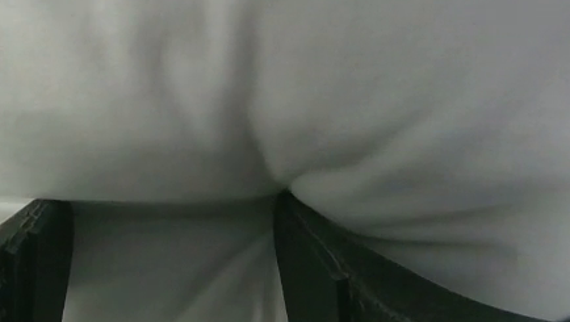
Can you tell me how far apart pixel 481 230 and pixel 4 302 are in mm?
108

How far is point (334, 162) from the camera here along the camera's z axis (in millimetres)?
139

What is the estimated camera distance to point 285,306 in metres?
0.145

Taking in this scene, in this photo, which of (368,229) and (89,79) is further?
(368,229)

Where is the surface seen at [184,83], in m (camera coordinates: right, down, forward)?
(-0.023, -0.017, 0.126)

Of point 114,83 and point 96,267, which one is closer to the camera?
point 114,83

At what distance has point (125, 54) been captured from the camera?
0.400 ft

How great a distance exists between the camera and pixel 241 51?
12.3 cm

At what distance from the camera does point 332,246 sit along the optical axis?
0.106 metres

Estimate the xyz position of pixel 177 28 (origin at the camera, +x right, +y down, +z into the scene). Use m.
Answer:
(-0.023, -0.029, 0.121)

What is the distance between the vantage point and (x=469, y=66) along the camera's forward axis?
128mm

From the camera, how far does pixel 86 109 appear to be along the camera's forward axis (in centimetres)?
12.6

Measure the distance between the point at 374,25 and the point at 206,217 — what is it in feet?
0.208

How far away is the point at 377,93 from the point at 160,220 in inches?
2.48

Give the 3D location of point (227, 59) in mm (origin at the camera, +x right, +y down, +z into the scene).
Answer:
(-13, -22, 124)

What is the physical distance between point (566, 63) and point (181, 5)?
8.3 centimetres

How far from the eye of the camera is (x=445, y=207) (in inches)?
5.58

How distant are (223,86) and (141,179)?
3.3cm

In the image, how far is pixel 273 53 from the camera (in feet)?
0.408
